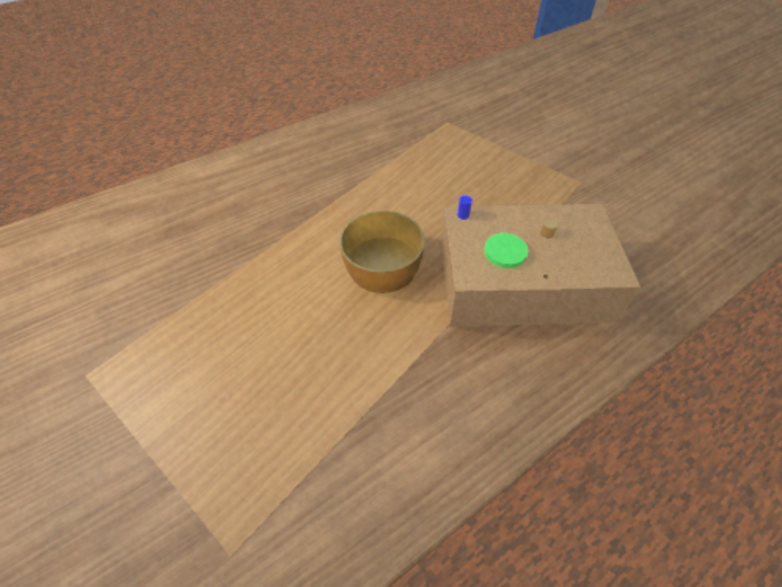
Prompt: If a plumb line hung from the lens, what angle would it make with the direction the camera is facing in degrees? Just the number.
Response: 38

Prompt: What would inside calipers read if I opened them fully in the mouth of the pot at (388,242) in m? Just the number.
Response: 0.100

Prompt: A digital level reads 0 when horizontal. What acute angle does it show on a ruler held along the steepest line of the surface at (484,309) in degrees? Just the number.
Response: 90

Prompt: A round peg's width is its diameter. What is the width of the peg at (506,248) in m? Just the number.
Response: 0.048

